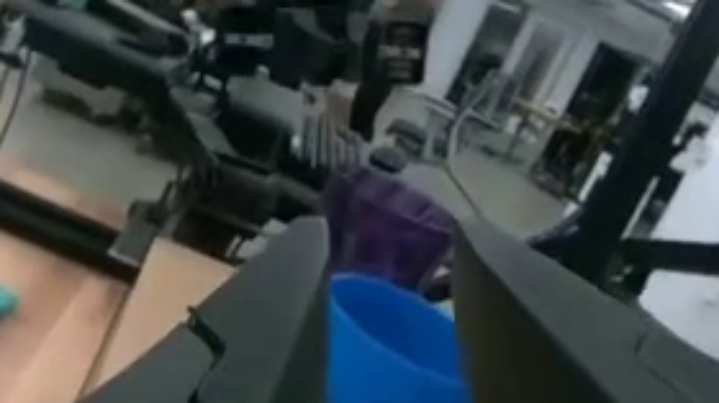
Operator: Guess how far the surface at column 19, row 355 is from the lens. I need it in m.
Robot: 0.678
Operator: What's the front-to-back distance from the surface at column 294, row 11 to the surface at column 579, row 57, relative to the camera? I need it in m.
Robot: 4.798
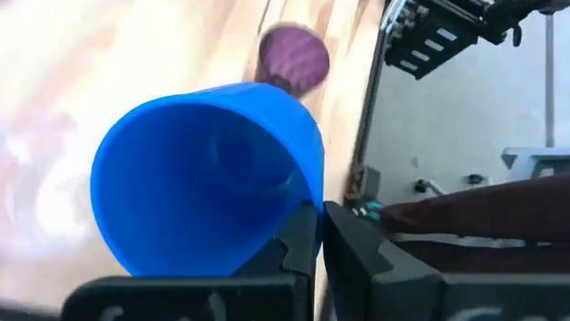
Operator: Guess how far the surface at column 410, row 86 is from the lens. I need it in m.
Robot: 1.679
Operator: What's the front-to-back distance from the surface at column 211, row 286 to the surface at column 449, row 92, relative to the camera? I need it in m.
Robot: 1.739
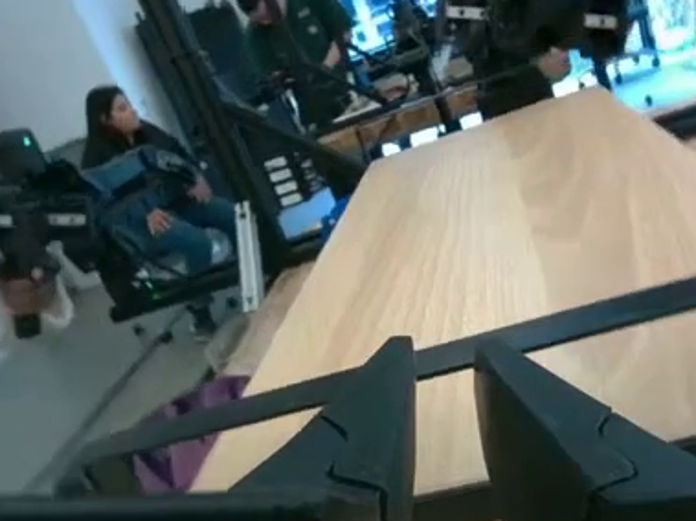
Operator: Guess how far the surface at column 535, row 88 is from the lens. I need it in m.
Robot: 0.646
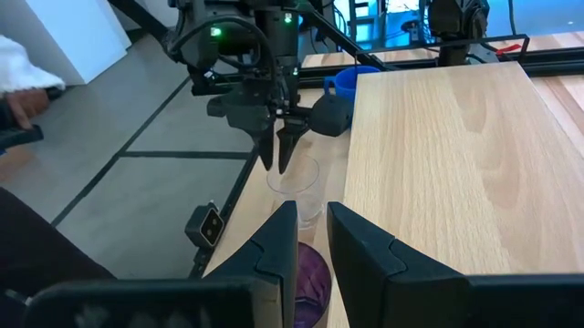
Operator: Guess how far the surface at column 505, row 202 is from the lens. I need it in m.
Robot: 0.233
